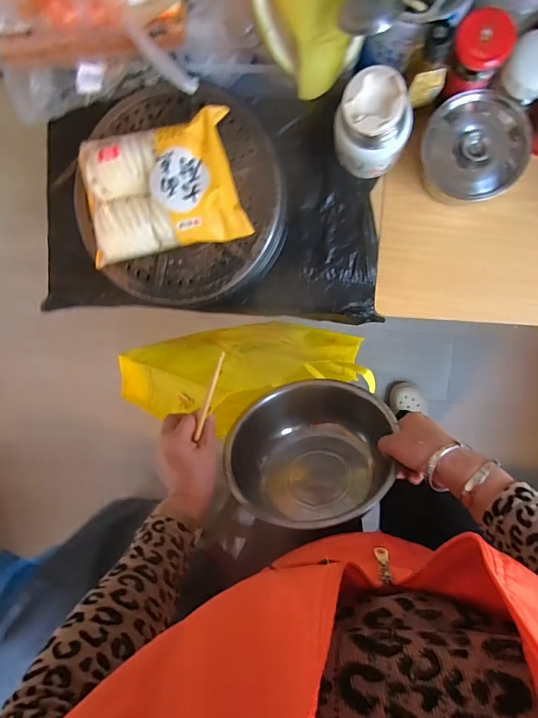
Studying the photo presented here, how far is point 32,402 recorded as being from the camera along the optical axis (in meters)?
1.343

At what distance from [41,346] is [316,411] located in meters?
1.074

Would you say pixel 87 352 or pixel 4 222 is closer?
pixel 4 222

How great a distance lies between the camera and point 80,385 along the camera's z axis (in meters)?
1.411

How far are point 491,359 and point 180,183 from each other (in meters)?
0.898

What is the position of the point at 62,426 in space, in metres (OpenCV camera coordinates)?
(-0.656, 0.215, 1.400)

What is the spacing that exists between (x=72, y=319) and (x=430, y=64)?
3.968ft

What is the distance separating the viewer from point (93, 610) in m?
0.357

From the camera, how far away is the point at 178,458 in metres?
0.485

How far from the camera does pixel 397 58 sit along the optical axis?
0.507 meters

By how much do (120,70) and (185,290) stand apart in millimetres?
294

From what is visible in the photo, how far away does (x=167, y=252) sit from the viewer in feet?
1.949

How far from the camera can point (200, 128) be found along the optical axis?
53.1 centimetres

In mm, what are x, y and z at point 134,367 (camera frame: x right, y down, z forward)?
(-195, 13, 639)

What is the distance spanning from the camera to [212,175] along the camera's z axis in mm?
533

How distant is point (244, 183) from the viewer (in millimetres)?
584

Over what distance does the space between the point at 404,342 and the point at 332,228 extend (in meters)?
0.584

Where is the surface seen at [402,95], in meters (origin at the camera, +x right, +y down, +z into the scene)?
(0.143, -0.282, 0.464)

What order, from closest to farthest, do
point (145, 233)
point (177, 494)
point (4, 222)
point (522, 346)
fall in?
point (177, 494)
point (145, 233)
point (522, 346)
point (4, 222)

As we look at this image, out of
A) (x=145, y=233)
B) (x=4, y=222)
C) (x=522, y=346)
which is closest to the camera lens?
(x=145, y=233)

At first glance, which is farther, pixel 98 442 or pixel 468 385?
pixel 98 442

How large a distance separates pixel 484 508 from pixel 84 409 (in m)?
1.306

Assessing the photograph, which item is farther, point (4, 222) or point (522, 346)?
point (4, 222)
